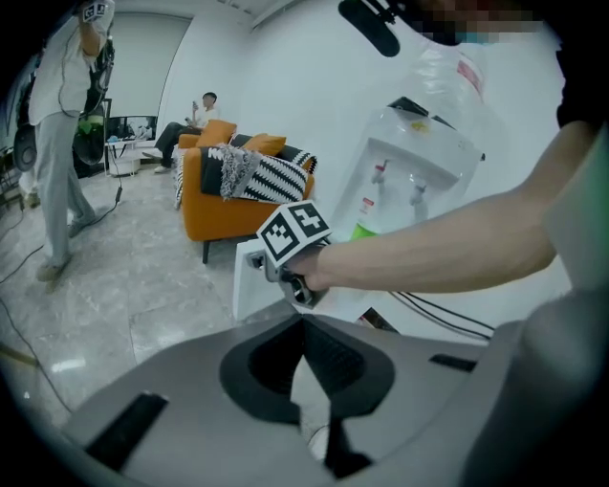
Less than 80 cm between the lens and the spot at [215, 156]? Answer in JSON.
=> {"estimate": true}
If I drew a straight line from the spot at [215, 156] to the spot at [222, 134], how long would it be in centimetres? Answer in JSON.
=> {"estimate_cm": 151.5}
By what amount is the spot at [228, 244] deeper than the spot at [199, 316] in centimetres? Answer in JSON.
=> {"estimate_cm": 39.9}
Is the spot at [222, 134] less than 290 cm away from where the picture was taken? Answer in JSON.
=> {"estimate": true}
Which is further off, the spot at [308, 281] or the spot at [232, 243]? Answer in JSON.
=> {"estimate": "spot at [232, 243]"}
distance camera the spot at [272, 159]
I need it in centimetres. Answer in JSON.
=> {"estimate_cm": 59.2}
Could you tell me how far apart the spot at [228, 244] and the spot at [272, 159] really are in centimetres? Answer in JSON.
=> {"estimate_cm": 59.1}
